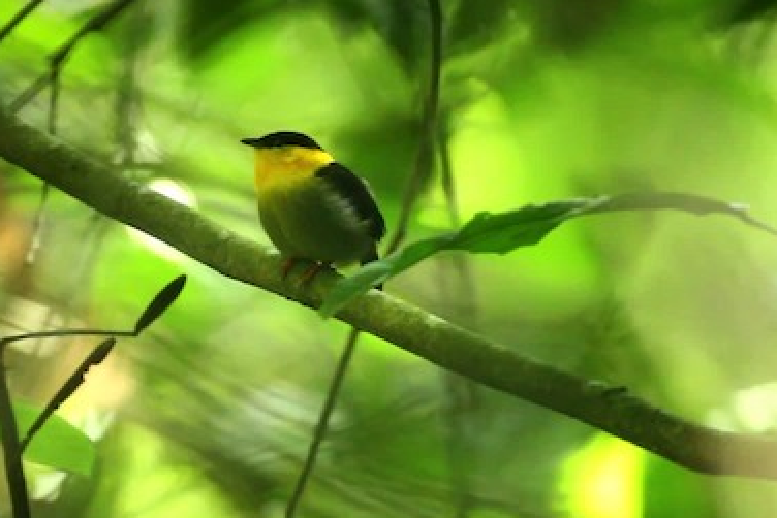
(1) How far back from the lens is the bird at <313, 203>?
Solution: around 1.11 meters
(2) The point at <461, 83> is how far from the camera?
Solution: around 1.34 meters
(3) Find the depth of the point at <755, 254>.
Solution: around 1.28 meters
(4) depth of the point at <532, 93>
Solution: around 1.34 meters
